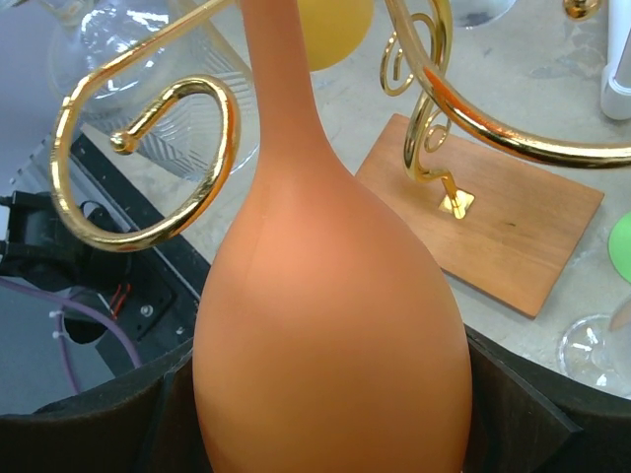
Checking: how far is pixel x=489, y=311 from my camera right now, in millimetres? about 364 millimetres
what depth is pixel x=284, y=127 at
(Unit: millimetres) about 76 millimetres
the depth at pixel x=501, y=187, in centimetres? about 37.3 centimetres
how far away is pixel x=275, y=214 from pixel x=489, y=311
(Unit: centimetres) about 33.4 centimetres
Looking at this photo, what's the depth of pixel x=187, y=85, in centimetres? about 9.8 centimetres
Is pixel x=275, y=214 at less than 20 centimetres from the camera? yep
